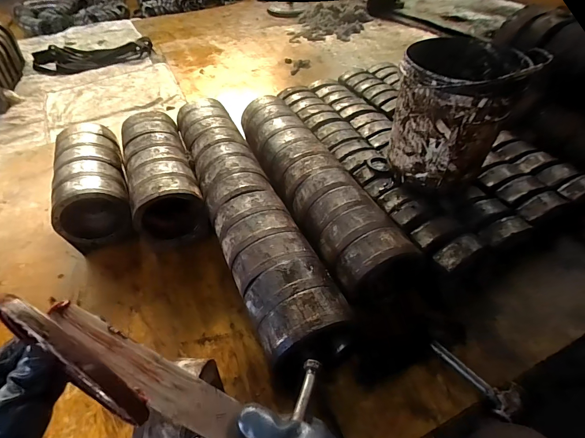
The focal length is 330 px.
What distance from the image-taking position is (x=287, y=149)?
1103 millimetres

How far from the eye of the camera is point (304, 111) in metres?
1.36

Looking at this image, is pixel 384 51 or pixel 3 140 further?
pixel 384 51

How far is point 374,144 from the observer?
1195 mm

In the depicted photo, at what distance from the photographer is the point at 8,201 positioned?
1.30 metres

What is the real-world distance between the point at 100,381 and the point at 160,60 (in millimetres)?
2352

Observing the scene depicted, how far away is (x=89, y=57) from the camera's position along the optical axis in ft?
7.41

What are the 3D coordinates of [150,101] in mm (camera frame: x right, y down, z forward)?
(-782, -652, 1829)

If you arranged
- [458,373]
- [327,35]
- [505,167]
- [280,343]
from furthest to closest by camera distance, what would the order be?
[327,35] → [505,167] → [458,373] → [280,343]

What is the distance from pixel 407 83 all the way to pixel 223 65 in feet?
5.21

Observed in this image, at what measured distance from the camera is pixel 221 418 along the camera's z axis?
0.885 feet

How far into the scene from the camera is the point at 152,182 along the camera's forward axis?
100.4 cm

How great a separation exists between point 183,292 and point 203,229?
21.0cm

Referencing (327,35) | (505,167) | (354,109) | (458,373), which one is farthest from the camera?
(327,35)

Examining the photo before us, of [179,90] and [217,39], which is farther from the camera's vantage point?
[217,39]

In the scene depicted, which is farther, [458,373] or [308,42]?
[308,42]

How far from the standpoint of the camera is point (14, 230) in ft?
3.90

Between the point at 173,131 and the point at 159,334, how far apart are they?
749 millimetres

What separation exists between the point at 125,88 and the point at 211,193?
1.36 metres

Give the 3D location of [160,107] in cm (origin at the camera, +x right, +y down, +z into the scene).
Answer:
(-70.8, -59.6, 177.2)

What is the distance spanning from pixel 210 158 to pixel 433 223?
712mm

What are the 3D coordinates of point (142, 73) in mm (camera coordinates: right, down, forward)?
(-927, -896, 2043)

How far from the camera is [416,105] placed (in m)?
0.84
